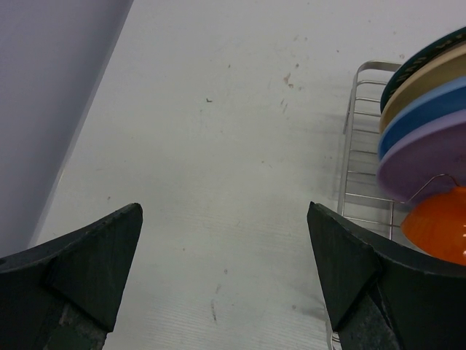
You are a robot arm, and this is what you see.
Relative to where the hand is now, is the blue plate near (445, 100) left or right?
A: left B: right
B: right
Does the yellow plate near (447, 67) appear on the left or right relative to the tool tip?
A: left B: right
B: right
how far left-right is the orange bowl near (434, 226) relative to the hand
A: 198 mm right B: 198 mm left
A: 198 mm right
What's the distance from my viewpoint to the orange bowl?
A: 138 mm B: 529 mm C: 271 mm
C: 271 mm
